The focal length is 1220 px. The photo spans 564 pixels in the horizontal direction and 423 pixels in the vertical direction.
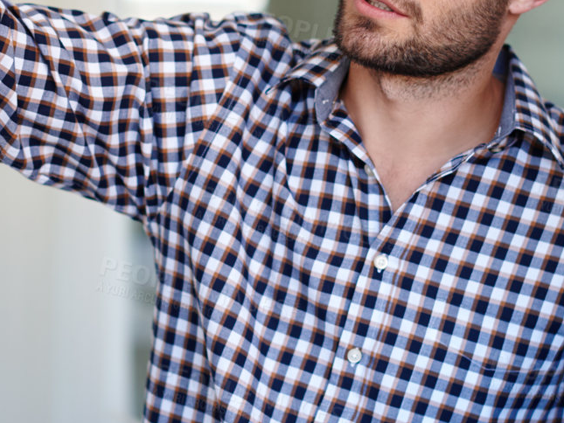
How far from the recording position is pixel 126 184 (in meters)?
1.47

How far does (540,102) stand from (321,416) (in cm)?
46

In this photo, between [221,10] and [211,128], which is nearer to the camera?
[211,128]

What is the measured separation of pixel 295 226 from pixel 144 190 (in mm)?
191

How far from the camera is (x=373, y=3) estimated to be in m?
1.42

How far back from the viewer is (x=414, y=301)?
55.7 inches

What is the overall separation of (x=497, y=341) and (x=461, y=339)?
0.04 meters

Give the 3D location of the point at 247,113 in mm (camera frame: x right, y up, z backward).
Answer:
(-42, 120, -1483)

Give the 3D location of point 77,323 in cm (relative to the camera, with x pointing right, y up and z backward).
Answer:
(-48, -26, -288)

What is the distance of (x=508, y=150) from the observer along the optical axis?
147cm

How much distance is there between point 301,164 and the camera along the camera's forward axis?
4.82ft

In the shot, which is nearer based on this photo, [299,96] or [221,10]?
[299,96]

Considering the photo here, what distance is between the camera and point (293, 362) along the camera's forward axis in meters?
1.41

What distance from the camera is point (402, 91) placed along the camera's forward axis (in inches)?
57.3

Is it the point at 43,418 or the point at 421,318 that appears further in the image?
the point at 43,418

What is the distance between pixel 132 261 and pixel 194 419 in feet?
4.76

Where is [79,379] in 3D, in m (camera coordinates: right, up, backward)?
(-0.48, -0.39, -2.90)

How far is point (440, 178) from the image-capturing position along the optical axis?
4.70 feet

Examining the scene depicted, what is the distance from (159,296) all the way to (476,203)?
0.41 metres

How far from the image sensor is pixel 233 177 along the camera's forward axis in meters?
1.45

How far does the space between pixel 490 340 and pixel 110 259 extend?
1612 mm
